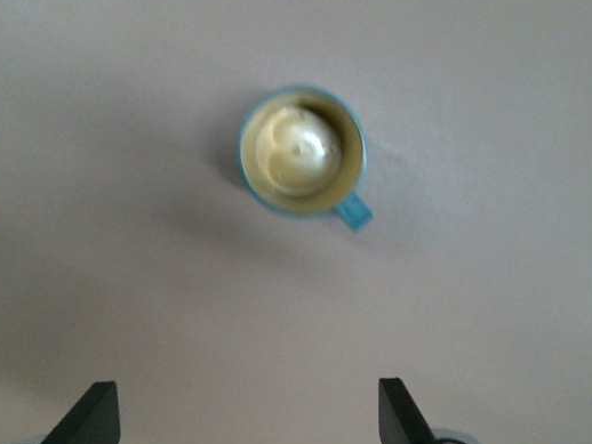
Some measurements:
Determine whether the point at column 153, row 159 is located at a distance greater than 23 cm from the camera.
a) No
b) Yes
b) Yes

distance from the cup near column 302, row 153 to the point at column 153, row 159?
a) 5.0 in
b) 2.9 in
a) 5.0 in

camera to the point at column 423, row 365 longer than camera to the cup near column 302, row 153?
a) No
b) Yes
b) Yes

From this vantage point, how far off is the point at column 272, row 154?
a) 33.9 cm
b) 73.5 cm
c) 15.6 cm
a) 33.9 cm

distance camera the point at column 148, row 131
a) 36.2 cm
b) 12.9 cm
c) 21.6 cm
a) 36.2 cm

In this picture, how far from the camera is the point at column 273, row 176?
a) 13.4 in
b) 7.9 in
a) 13.4 in

